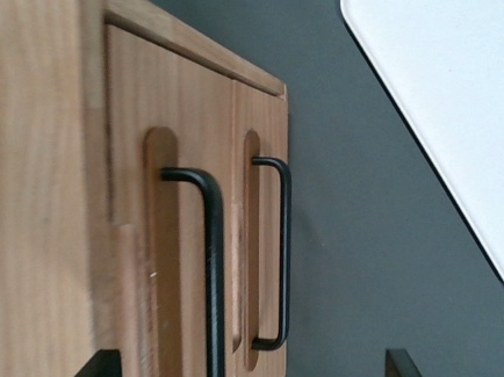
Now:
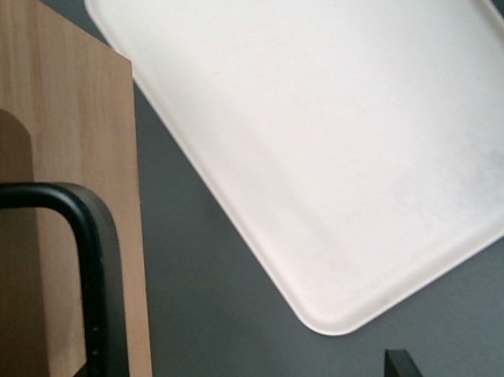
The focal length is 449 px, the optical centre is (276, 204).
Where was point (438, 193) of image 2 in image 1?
out of view
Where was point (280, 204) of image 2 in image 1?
[497, 186]
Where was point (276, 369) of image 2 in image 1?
[477, 326]
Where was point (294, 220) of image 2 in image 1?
out of view
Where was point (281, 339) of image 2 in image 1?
[484, 301]
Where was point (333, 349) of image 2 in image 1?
out of view
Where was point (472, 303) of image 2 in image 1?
out of view
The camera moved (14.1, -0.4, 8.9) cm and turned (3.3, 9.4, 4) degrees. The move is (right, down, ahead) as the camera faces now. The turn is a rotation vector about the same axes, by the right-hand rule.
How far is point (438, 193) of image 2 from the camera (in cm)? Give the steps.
Match in image 1: out of view, so can't triangulate
Depth: about 37.2 cm
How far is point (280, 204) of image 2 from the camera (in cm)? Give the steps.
Match in image 1: (497, 186)
Lens distortion: small
Corrected for the turn = (497, 186) rotated by (-3.3, -9.4, -4) degrees = (411, 200)
Disparity in x = 411 - 280 = 131 px
Pixels from centre = 411 - 276 = 135 px
Depth = (focal length * move right - pixels from centre * move ahead) / disparity = (449 * 14.1 - 135 * 8.9) / 131 = (6330.9 - 1201.5) / 131 = 5129.4 / 131 = 39.2 cm
